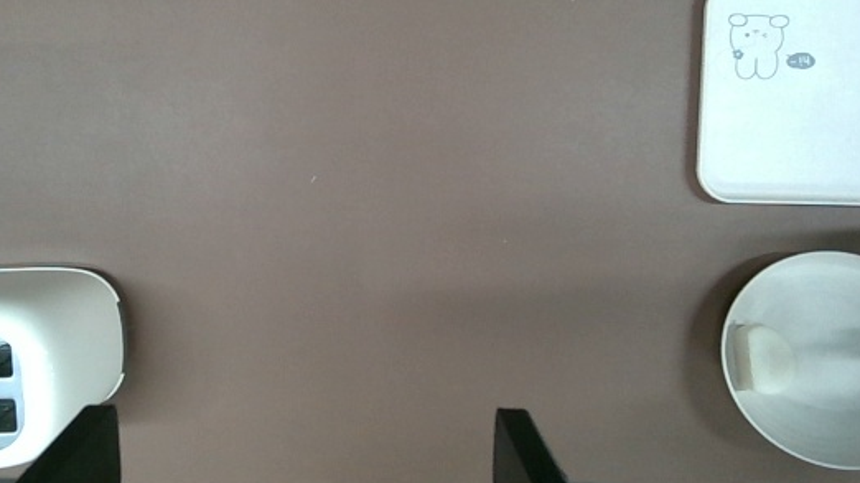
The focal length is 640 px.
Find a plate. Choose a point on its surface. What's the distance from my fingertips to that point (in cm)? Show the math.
Where the fingertips would meet: at (306, 446), depth: about 16.4 cm
Plate: at (811, 355), depth: about 63.8 cm
Ahead = object depth - fingertip depth = 63.8 - 16.4 = 47.4 cm
Right of the fingertips: about 47.9 cm
Down from the fingertips: about 8.9 cm
Total distance = sqrt(ahead^2 + right^2 + down^2) = sqrt(47.4^2 + 47.9^2 + 8.9^2) = 68.0 cm
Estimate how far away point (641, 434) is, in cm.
64.2
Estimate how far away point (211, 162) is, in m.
0.619
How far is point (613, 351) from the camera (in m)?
0.636
